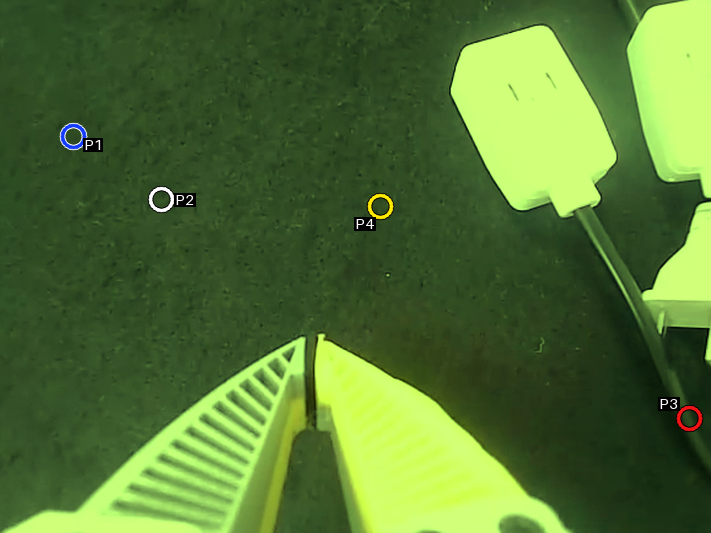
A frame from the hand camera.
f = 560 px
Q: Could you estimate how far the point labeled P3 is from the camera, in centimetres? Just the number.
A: 15.5
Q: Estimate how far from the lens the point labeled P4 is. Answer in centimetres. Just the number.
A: 17.1
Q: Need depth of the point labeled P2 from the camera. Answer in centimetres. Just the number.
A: 17.0
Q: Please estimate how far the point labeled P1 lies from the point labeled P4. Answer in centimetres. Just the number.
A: 10.0
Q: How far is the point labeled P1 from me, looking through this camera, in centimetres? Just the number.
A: 17.5
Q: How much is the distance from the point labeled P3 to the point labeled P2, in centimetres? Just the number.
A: 16.3
